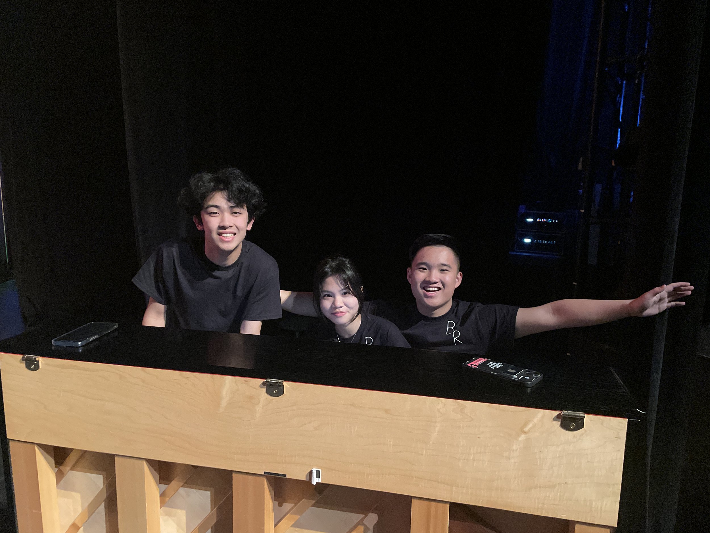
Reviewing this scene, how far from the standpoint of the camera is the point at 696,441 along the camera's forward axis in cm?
139

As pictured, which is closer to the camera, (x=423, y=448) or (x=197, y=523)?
(x=423, y=448)

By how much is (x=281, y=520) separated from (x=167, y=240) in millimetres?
890

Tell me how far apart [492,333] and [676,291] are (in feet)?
1.55

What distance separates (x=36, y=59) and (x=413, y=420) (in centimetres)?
160

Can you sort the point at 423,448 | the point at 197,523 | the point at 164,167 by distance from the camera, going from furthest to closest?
the point at 164,167, the point at 197,523, the point at 423,448

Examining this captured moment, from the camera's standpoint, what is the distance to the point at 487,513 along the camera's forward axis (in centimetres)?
113

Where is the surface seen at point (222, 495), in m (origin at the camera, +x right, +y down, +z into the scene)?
(-0.33, 0.57, 1.21)

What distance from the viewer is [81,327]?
1.36m

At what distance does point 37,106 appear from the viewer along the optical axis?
1579 mm

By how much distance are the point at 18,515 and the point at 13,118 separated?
3.92 feet

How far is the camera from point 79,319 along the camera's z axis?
4.92 feet

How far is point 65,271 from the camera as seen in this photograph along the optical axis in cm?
165

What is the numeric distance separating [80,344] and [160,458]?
0.35 metres

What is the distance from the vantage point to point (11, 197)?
1636 mm

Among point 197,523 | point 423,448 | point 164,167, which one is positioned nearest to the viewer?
point 423,448

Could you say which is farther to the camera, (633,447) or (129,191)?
(129,191)

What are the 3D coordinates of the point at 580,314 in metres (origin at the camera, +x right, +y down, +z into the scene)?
(0.61, 0.13, 1.33)

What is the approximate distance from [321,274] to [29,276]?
1036mm

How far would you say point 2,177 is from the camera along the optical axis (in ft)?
5.34

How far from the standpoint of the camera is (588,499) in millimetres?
970

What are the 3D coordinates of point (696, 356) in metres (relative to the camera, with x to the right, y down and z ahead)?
(0.89, 0.24, 1.28)

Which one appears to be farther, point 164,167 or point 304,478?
point 164,167
